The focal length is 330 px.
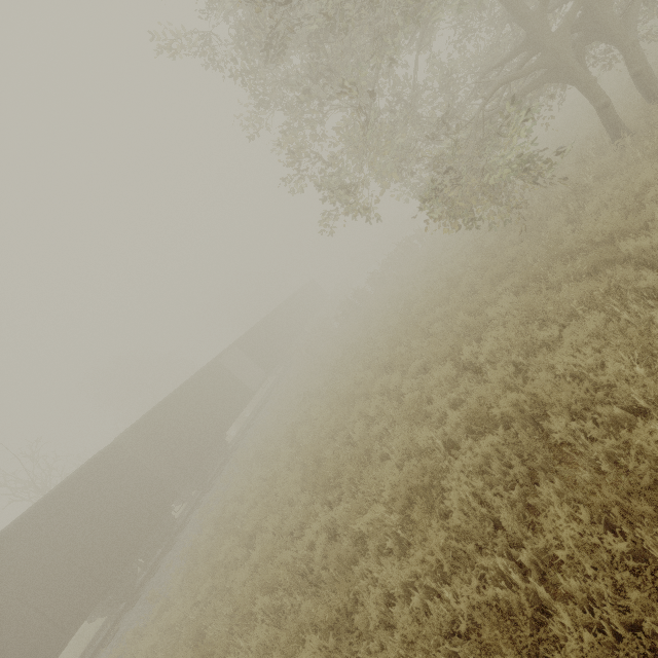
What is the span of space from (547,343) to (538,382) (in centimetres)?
132

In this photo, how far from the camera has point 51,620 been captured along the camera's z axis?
378 inches

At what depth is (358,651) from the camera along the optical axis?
14.1 ft

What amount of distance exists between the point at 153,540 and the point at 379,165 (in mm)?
16403

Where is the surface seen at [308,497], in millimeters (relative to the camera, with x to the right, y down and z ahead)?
(-489, 4103, 8031)

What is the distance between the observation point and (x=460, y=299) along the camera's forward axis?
31.4 feet

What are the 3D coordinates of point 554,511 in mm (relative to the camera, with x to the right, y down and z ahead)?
(2216, 1792, 3230)

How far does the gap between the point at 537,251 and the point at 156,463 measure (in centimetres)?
1740

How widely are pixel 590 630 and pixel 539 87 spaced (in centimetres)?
1386

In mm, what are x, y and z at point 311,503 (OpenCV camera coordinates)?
(-441, 4275, 8070)

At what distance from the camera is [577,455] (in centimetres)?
408

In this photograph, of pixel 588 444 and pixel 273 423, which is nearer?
pixel 588 444

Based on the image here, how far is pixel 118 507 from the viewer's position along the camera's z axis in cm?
1270

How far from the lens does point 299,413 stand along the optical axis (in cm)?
1418

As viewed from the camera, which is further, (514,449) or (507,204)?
(507,204)

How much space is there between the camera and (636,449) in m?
3.26

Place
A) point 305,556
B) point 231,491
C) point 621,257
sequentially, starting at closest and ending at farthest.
point 621,257 < point 305,556 < point 231,491

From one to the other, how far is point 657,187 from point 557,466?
594 cm

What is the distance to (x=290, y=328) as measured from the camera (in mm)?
33594

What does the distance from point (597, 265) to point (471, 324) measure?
105 inches

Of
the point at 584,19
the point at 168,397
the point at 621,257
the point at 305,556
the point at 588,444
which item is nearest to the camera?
the point at 588,444

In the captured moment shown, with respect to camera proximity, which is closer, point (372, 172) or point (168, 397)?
point (372, 172)

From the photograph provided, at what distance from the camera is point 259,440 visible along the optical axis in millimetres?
17688
